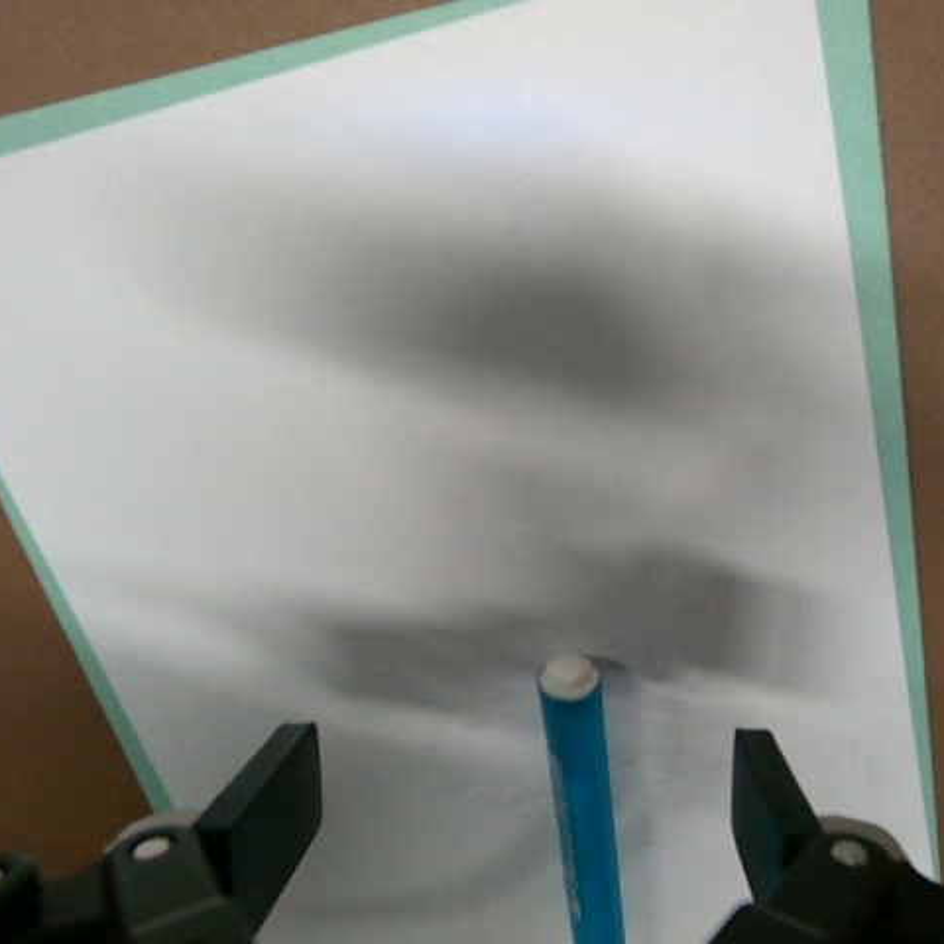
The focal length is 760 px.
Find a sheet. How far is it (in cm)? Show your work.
Location: (441, 354)
Edges: (11, 520), (904, 444)
Size in pixels = sqrt((904 - 11)**2 + (520 - 444)**2) = 896 px
Physical size ~ 22.5 cm
Depth = focal length * physical size / size in pixels = 760 * 22.5 / 896 = 19.1 cm
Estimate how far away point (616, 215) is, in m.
0.167
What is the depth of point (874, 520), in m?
0.189
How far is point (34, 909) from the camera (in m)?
0.101
